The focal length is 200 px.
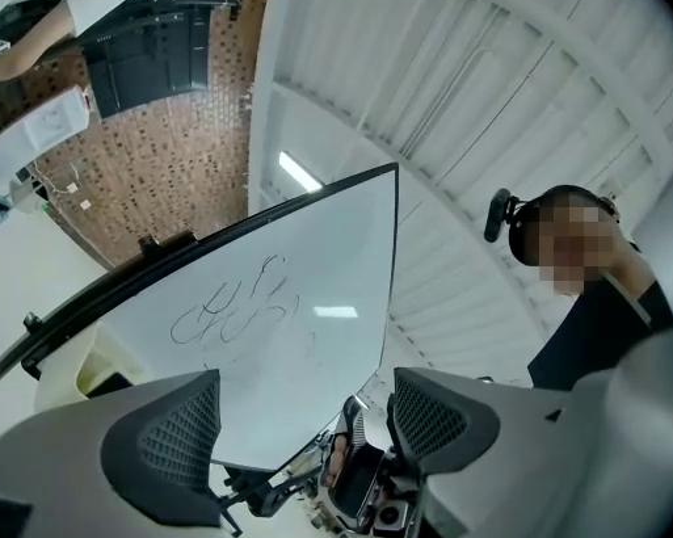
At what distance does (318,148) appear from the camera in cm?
208.7

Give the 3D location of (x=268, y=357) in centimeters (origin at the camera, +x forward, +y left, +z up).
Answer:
(40.4, 15.1, -20.1)

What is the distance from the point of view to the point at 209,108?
146.4 centimetres

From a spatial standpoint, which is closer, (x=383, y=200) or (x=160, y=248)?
(x=160, y=248)

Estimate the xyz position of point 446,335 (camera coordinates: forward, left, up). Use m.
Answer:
(2.306, -1.406, -0.826)

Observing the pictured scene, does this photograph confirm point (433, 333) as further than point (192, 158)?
Yes

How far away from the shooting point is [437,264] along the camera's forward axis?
1.956m

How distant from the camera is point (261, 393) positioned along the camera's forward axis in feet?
1.401

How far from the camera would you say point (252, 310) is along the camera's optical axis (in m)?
0.333

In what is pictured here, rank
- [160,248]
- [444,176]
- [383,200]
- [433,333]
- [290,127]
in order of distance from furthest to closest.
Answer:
[433,333] > [290,127] > [444,176] > [383,200] > [160,248]

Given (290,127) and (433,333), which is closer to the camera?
(290,127)

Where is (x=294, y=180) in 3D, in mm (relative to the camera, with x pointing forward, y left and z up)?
(2657, 583, 1280)

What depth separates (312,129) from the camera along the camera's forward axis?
1969 mm

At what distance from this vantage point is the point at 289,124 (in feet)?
6.933

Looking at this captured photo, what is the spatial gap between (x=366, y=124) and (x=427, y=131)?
1.902 ft

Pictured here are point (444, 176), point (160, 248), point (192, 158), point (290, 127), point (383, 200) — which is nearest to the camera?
point (160, 248)

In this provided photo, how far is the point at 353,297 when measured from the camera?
60.4 centimetres

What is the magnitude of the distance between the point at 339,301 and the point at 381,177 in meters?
0.359

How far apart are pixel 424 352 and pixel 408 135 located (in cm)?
277.8

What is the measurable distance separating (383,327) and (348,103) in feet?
6.576

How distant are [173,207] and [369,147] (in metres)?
2.460

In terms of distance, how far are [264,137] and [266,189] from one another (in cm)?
102.2

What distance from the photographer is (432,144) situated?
1.409 metres
